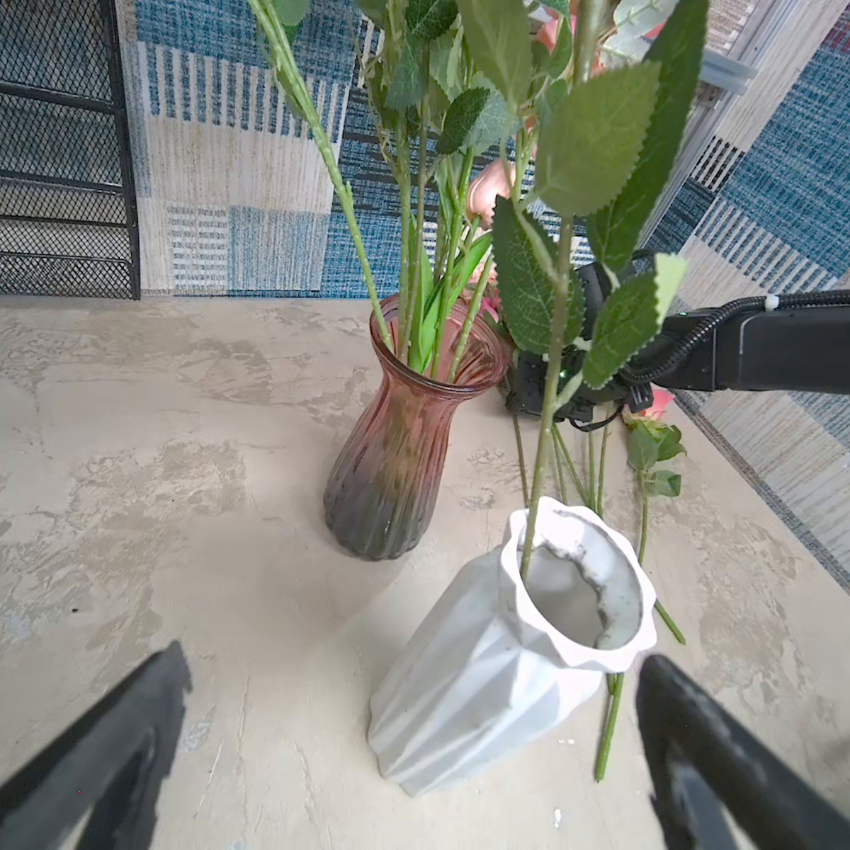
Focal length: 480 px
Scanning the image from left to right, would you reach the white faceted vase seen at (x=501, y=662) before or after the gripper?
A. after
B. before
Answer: A. after
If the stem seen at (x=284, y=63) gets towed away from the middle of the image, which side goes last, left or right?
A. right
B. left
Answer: A. right
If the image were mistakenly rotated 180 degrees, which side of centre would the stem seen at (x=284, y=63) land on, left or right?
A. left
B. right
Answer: B. right
